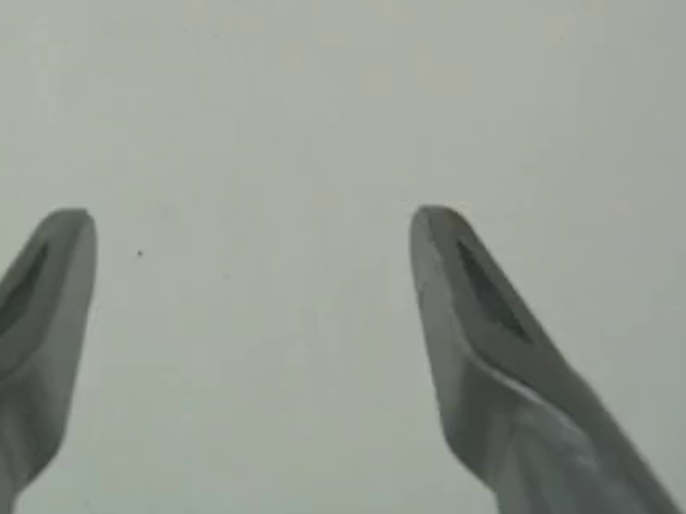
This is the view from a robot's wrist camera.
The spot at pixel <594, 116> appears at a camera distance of 0.53 meters.
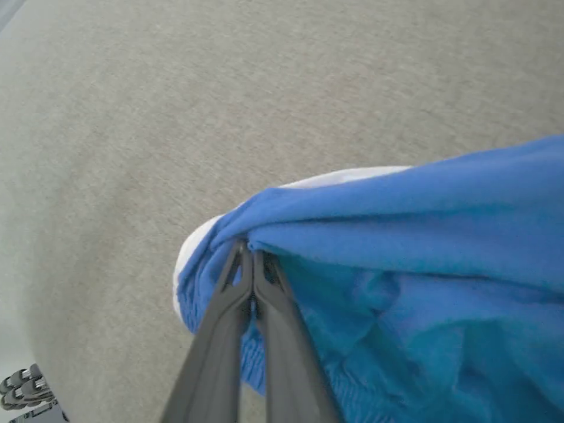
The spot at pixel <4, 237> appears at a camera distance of 0.22 meters.
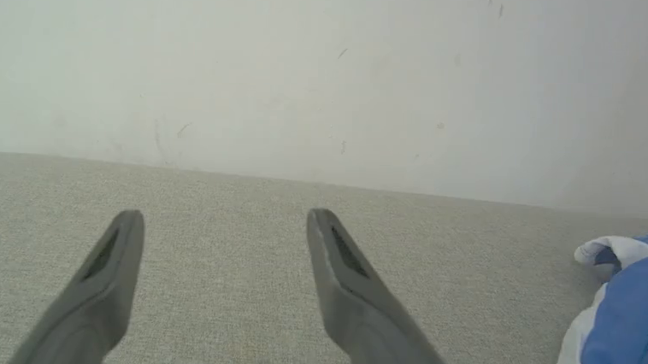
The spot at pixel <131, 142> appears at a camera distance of 0.59 meters.
